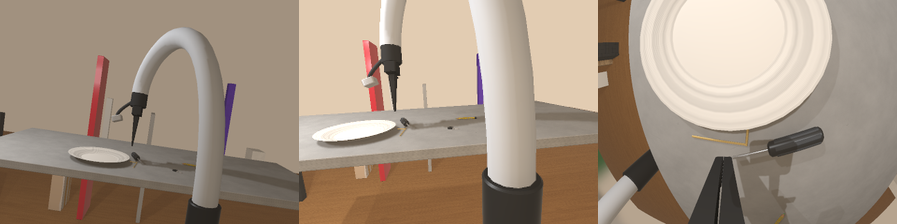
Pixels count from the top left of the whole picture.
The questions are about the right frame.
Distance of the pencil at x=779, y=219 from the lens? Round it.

10 in.

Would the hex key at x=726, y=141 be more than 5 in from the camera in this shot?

Yes.

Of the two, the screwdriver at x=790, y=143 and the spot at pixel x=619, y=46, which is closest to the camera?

The screwdriver at x=790, y=143.

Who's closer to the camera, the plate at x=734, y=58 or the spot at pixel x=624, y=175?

The plate at x=734, y=58.

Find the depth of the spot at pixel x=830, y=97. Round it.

6 in.

